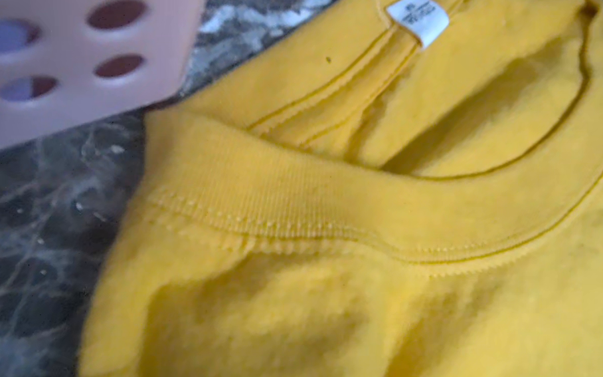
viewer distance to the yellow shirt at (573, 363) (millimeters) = 114
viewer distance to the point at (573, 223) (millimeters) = 127
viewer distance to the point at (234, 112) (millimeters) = 111
